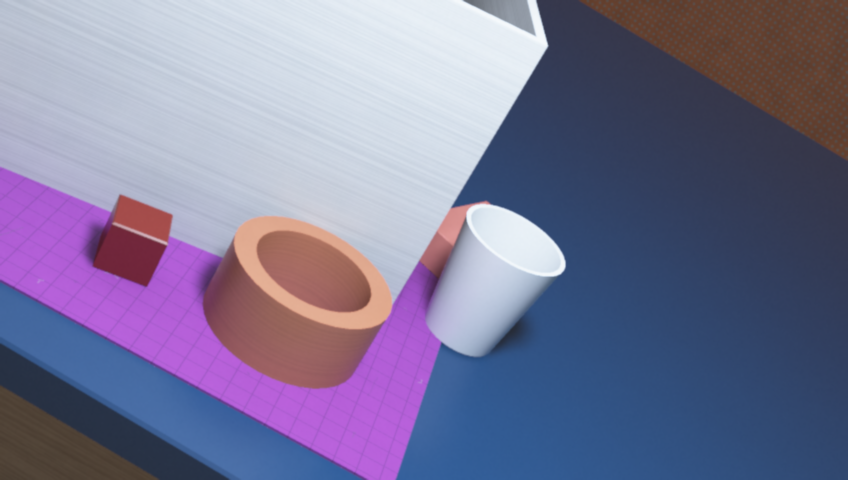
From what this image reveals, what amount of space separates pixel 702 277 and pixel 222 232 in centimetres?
52.9

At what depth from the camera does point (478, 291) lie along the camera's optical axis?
900mm

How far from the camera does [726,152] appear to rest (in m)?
1.57

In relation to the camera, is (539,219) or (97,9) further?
(539,219)

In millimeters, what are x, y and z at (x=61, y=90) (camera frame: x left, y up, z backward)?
(216, 89, -820)

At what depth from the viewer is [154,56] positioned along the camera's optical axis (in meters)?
0.81

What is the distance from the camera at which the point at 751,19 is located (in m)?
4.21

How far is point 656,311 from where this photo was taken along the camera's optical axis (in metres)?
1.14

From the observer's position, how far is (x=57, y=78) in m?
0.82

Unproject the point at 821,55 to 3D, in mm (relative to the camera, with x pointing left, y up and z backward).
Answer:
(-1191, 553, -4128)

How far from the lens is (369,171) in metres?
0.85

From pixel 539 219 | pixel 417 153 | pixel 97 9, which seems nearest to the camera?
pixel 97 9

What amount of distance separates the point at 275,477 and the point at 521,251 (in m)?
0.28

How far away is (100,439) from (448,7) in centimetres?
31.2

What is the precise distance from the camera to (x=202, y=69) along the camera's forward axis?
0.81 metres

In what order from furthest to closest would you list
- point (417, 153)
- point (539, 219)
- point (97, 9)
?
point (539, 219), point (417, 153), point (97, 9)

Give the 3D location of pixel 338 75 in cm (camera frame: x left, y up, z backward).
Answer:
(5.1, 9.8, -82.0)

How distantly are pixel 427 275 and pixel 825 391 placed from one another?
0.40 meters

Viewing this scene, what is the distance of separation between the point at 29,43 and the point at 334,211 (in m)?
0.21

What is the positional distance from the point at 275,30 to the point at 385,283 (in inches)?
6.69

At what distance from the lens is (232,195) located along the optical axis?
33.83 inches
